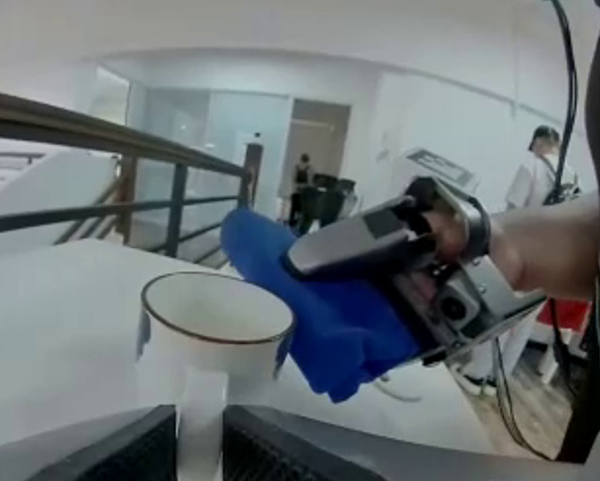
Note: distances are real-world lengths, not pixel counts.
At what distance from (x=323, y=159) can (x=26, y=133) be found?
4856mm

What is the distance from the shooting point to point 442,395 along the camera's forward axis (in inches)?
11.78

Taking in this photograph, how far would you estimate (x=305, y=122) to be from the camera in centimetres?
490.8

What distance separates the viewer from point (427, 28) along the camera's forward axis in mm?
2615

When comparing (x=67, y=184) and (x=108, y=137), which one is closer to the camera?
(x=108, y=137)

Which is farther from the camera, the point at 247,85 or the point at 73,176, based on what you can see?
the point at 247,85

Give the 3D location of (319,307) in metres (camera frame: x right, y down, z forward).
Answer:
(0.013, 0.041, 0.185)

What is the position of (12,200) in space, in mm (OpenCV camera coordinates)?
(-2067, -359, 1510)

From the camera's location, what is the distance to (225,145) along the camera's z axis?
4.794 metres

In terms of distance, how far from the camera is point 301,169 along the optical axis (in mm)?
4997

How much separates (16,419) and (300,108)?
5257 millimetres

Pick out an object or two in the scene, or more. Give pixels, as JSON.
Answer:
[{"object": "mug", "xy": [215, 327]}]

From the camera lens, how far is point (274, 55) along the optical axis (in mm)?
2791

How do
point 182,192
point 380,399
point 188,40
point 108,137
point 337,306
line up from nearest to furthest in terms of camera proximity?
point 337,306, point 380,399, point 108,137, point 182,192, point 188,40

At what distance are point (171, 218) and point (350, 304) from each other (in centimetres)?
120.6

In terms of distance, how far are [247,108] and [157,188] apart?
201.2cm

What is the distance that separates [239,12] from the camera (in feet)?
8.542

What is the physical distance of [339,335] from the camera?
17.6cm
